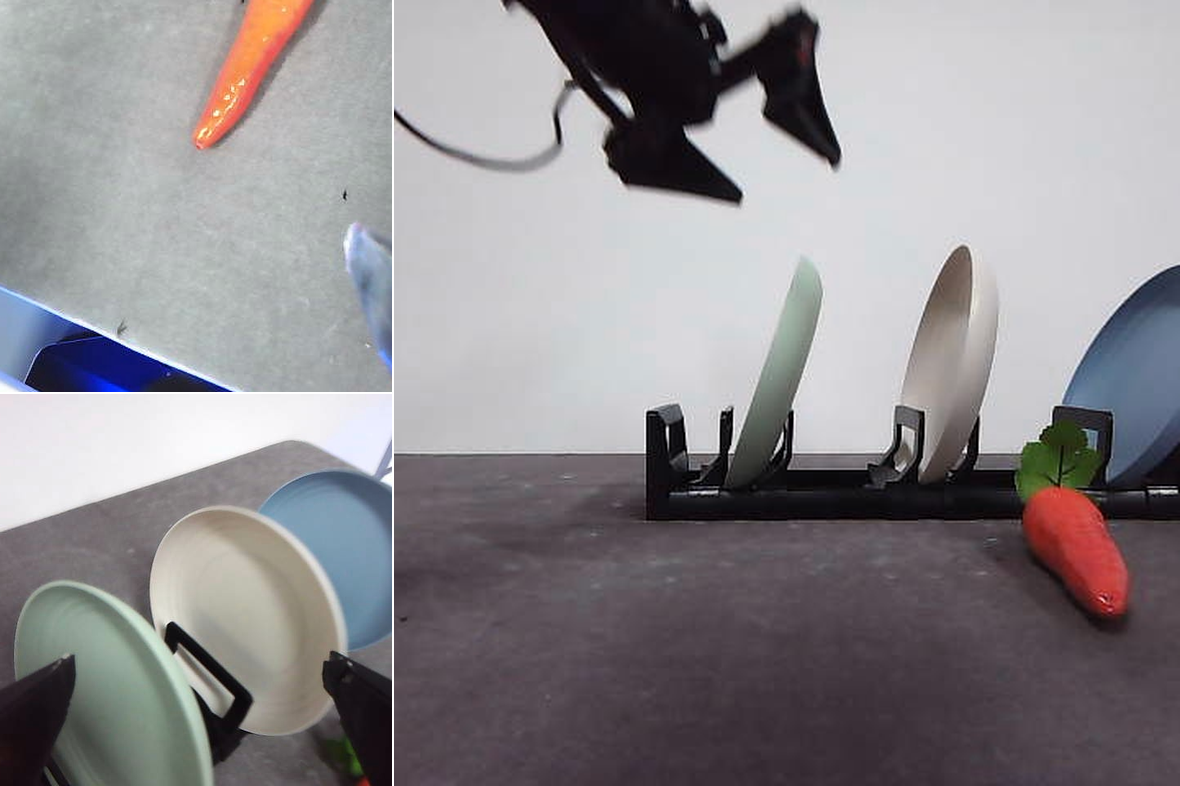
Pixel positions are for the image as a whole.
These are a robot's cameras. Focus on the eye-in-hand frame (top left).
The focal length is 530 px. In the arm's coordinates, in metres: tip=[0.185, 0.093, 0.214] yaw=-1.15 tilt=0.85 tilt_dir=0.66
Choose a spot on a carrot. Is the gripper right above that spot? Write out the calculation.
Carrot: at (256, 50)
Spot straight below the gripper: (256, 328)
Error right in the image ≈ 0.015 m
Error up in the image ≈ 0.170 m
Image right, in the arm's axes = (cos(yaw), sin(yaw)) = (cos(-1.15), sin(-1.15)) = (0.408, -0.913)
Image up, in the arm's axes = (-sin(yaw), cos(yaw)) = (0.913, 0.408)
Move = error right · image right + error up · image up = 0.015 · (0.408, -0.913) + 0.170 · (0.913, 0.408) = (0.161, 0.056) m
New position = tip + move = (0.185, 0.093) + (0.161, 0.056) = (0.346, 0.149) m
Length of the move = √(0.161² + 0.056²) = 0.170 m
Lined up (within 0.02 m)? 0.170 ≥ 0.02, so no
